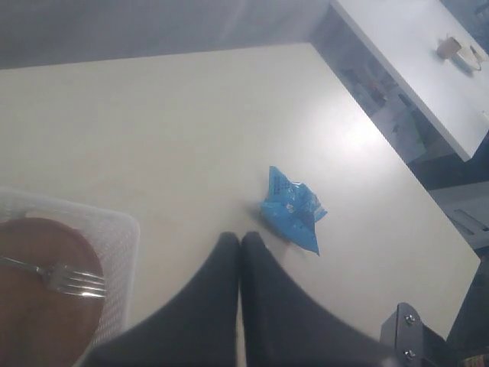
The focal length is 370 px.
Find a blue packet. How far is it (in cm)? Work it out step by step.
Pixel: (291, 208)
Edge pixels: (280, 234), (307, 188)
Apparent size = √((307 − 280)² + (234 − 188)²) = 53 px
Physical size ≈ 8.3 cm
Depth = focal length × physical size / apparent size = 370 × 8.3 / 53 = 57.9 cm
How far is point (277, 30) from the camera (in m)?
1.297
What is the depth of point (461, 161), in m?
1.723
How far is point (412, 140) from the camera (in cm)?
139.6
